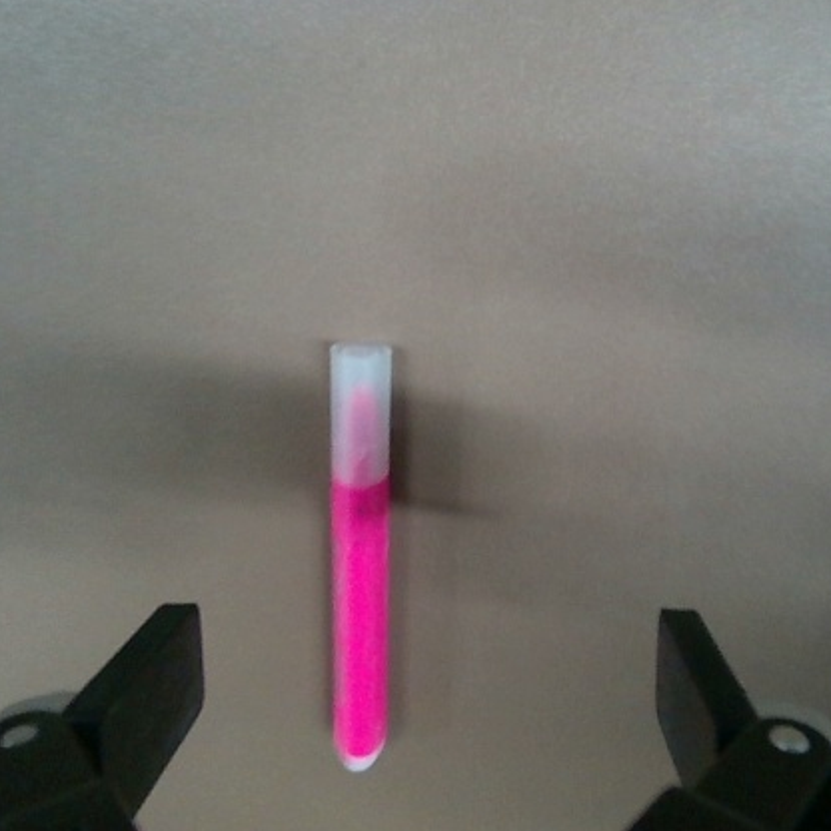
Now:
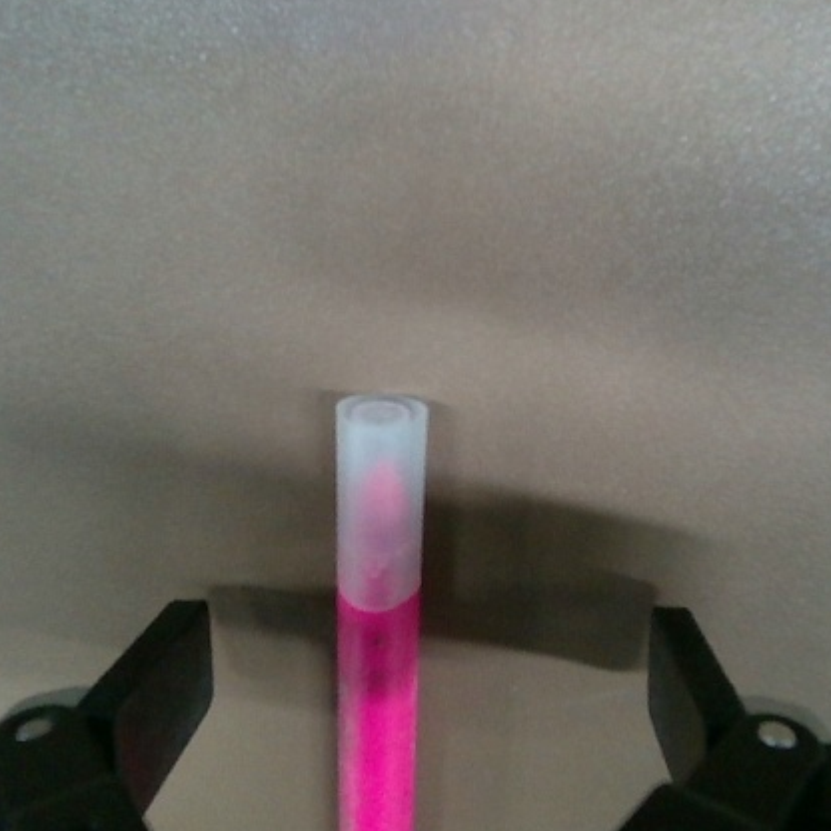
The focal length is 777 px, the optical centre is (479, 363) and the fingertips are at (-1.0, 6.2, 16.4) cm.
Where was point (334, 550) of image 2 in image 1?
[329, 449]
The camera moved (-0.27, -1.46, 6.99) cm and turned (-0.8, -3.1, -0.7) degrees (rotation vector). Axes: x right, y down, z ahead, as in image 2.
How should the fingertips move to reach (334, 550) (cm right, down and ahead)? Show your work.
Match in image 1: (329, 449)
Lens distortion: small
With the camera's turn undone = (329, 449) rotated by (0.8, 3.1, 0.7) degrees = (371, 436)
Parallax in y = 436 - 550 = -114 px
Pixels from centre = 436 - 363 = 73 px
Depth = (focal length * move down - pixels from centre * move ahead) / parallax = (777 * (-1.46) - 73 * 6.99) / (-114) = (-1134.42 - 510.27) / (-114) = -1644.69 / (-114) = 14.4 cm
Right of the camera = (x - centre x) * depth / focal length = (334 - 479) * 14.4 / 777 = -2.7 cm
Down from the camera = (y - centre y) * depth / focal length = (550 - 363) * 14.4 / 777 = 3.5 cm
From the fingertips = (right, down, depth) - fingertips = (-2.7, 3.5, 14.4) - (-1.0, 6.2, 16.4) = (-1.7, -2.7, -2.0) cm
Would closing now pinch that exact spot? no
